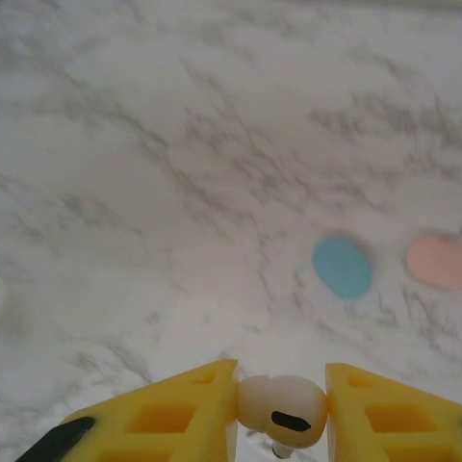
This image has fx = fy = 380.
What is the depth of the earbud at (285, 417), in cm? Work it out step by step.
True size ≈ 2.1 cm
Edges: (238, 417), (326, 417)
Size in pixels = 326 − 238 = 88 px
Distance = focal length × true size / size in pixels = 380 × 2.1 / 88 = 9.1 cm
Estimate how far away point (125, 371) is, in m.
0.36
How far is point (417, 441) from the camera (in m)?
0.06
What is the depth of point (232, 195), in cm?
40.8
